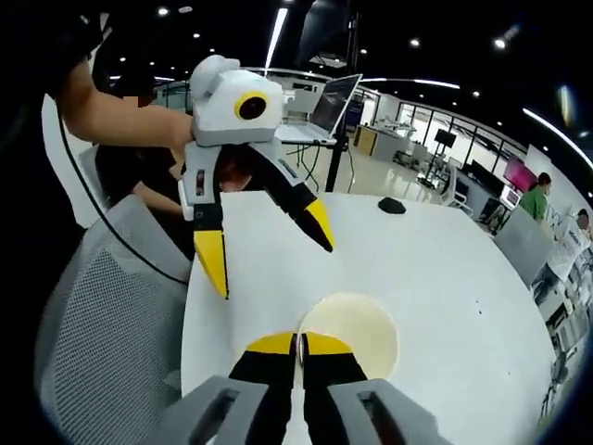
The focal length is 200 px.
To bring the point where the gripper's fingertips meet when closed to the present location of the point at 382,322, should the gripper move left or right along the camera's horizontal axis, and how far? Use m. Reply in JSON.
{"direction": "right", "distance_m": 0.050}

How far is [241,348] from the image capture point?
21.8 centimetres

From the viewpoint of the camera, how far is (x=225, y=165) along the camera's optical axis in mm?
188

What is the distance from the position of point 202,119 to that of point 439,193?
4881 millimetres

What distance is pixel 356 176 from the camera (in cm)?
310.3

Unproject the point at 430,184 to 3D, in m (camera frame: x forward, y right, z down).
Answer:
(3.666, 3.101, -1.232)

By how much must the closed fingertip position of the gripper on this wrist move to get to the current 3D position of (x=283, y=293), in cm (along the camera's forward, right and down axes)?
(17.0, -3.1, 3.1)

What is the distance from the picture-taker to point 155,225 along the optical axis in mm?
249

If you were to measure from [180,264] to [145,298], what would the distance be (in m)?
0.11

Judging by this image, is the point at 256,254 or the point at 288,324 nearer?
the point at 288,324

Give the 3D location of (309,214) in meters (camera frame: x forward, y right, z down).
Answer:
(0.178, 0.012, -0.021)

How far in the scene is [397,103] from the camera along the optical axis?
4585 millimetres

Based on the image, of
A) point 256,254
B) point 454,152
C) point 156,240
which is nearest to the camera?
point 156,240

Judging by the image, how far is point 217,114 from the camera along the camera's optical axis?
0.400 feet

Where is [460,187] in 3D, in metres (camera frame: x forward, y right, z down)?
(2.677, 3.105, -0.958)

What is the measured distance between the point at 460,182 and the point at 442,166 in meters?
1.11

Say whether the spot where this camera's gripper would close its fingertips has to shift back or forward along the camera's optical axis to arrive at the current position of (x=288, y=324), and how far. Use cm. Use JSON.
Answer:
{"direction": "forward", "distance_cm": 12.9}

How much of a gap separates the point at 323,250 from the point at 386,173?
3990 millimetres

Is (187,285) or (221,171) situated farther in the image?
(187,285)

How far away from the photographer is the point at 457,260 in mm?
433

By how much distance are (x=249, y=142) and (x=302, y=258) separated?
240 millimetres

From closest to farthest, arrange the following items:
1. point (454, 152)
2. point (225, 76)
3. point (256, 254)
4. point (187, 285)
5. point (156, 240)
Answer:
1. point (225, 76)
2. point (156, 240)
3. point (187, 285)
4. point (256, 254)
5. point (454, 152)

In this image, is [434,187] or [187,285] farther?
[434,187]

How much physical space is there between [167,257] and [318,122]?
67.2 cm

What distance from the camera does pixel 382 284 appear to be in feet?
1.10

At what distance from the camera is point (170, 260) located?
0.856 feet

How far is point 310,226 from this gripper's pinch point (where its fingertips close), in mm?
87
